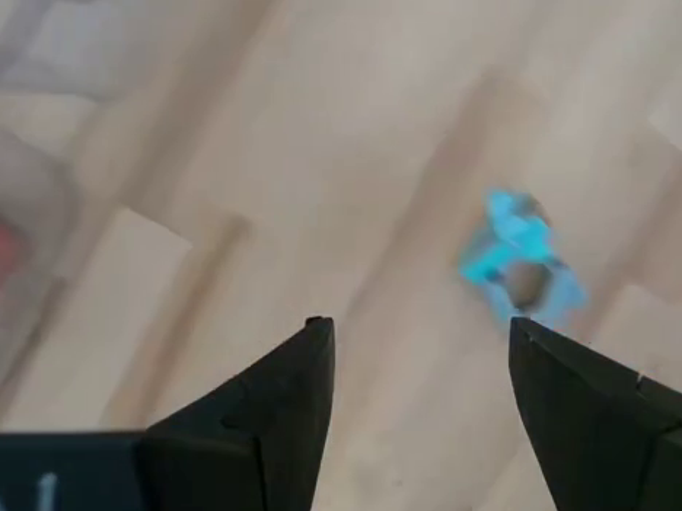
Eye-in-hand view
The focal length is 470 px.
the spot at (347, 302) distance to camera (inches) = 10.6
the spot at (347, 302) / the spot at (555, 310) distance (inches) = 4.6
the spot at (392, 40) distance from viewpoint (inches) = 9.6
range to the spot at (13, 248) (inches) = 10.3
viewer distance to the spot at (555, 310) (inches) = 9.9
the spot at (277, 90) depth (from camera) (inches) = 9.8
